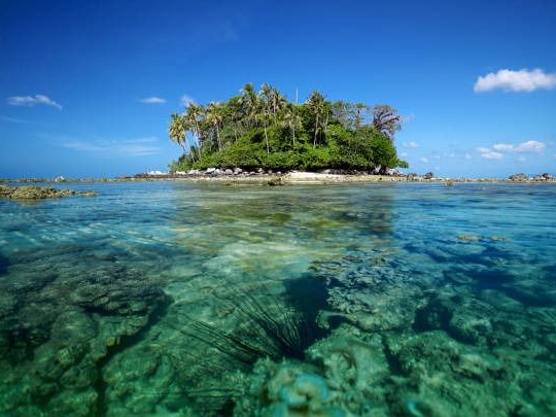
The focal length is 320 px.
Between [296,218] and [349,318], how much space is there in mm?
7044

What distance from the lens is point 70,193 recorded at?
23169 mm

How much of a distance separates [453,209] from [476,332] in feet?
38.7

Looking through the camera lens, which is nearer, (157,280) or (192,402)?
(192,402)

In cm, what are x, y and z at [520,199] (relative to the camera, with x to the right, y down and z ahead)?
(1412, -55, 1876)

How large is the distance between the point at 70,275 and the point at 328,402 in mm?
4366

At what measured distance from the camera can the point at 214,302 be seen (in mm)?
3973

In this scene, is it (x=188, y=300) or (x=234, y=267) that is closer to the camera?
(x=188, y=300)

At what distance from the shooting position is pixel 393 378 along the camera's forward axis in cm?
253

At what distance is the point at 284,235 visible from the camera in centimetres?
775

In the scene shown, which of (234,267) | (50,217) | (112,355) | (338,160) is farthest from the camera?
(338,160)

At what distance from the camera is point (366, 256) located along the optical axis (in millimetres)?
5779

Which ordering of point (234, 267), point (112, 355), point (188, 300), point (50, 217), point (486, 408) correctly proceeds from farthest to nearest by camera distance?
point (50, 217) → point (234, 267) → point (188, 300) → point (112, 355) → point (486, 408)

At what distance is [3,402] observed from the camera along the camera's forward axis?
230cm

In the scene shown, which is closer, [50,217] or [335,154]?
[50,217]

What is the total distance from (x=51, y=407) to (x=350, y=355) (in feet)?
7.59

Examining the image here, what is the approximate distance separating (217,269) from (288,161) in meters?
50.2

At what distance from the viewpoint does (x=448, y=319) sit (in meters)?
3.40

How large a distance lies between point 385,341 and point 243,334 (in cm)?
138

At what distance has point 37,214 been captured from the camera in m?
11.9

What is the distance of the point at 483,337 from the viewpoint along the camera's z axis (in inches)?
120

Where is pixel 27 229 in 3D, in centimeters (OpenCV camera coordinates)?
(-692, 56, 884)

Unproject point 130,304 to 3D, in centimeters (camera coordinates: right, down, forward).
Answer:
(-179, 116, 388)
